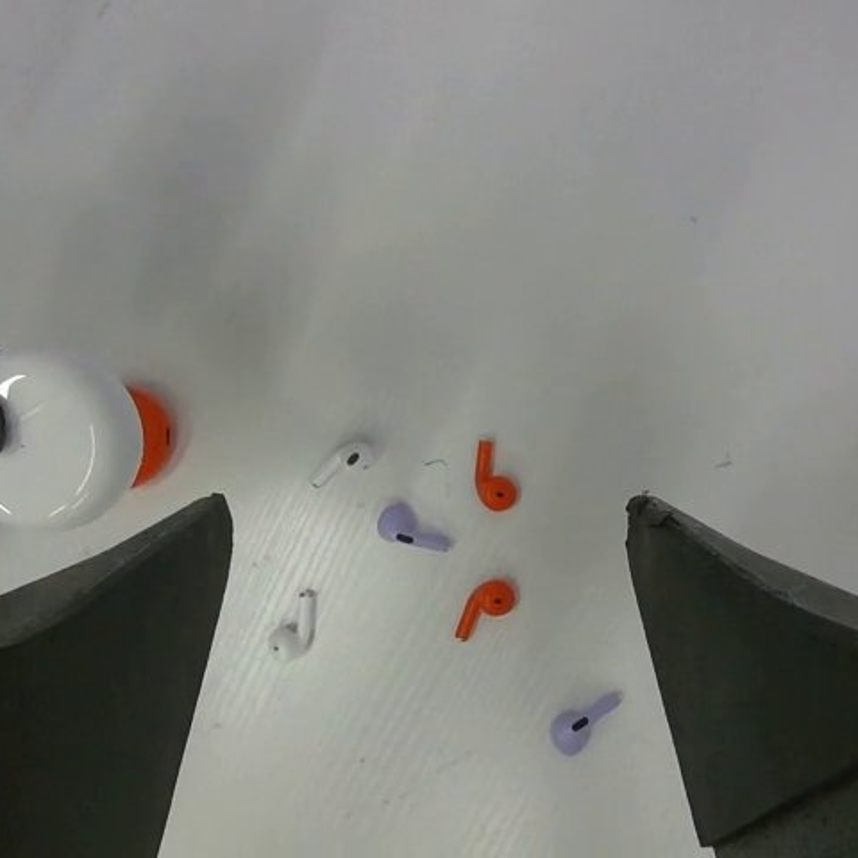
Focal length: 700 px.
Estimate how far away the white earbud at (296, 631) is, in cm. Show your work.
Physical size ≈ 3.0 cm
Opposite edges: (277, 659), (315, 604)
Size in the image = √((315 - 277)² + (659 - 604)²) = 67 px
Distance from the camera = focal length · physical size / size in the image = 700 · 3.0 / 67 = 31.3 cm
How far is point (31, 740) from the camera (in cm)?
7.5
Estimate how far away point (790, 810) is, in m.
0.08
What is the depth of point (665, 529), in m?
0.12
